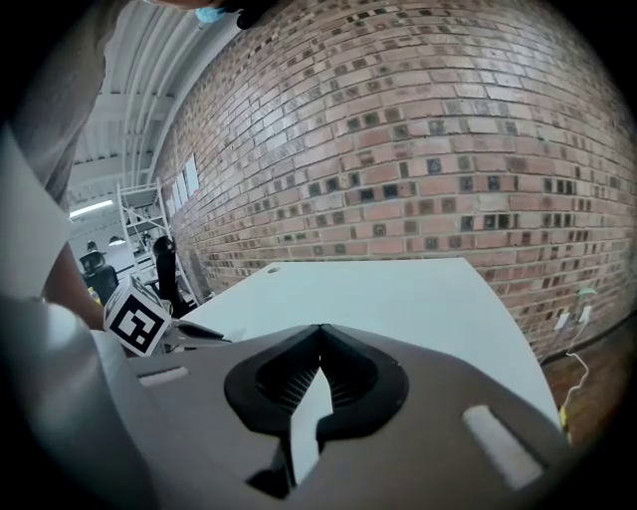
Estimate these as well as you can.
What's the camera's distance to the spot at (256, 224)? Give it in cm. about 72.3 cm
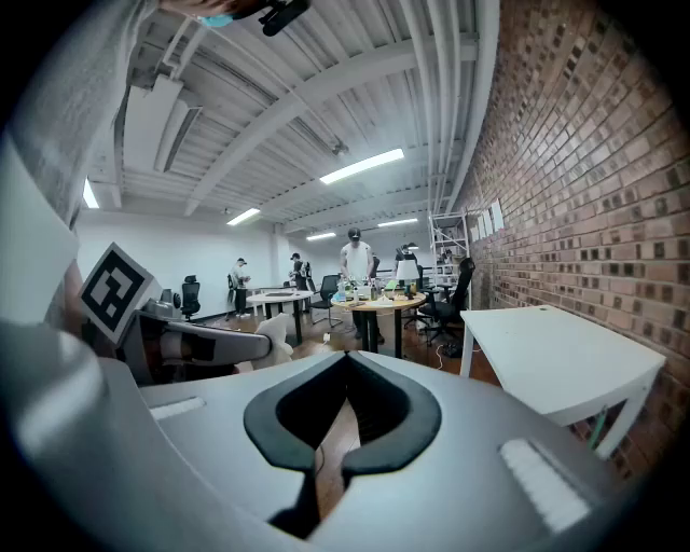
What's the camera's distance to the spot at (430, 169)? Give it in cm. about 220.6 cm
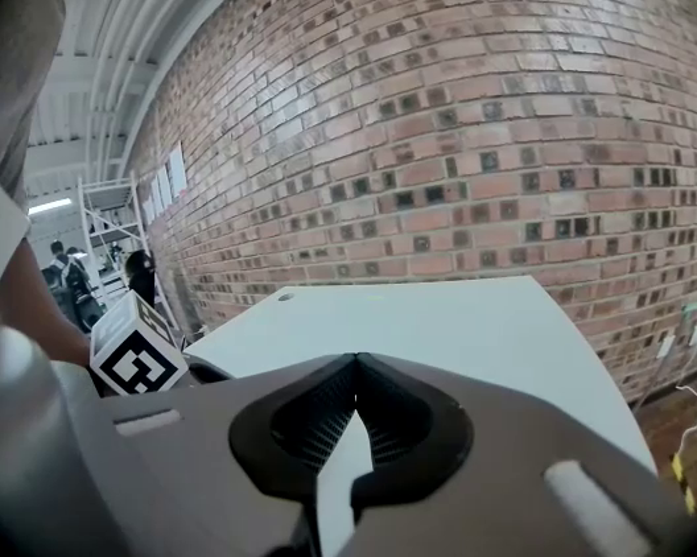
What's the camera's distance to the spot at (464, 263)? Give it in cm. about 46.2 cm
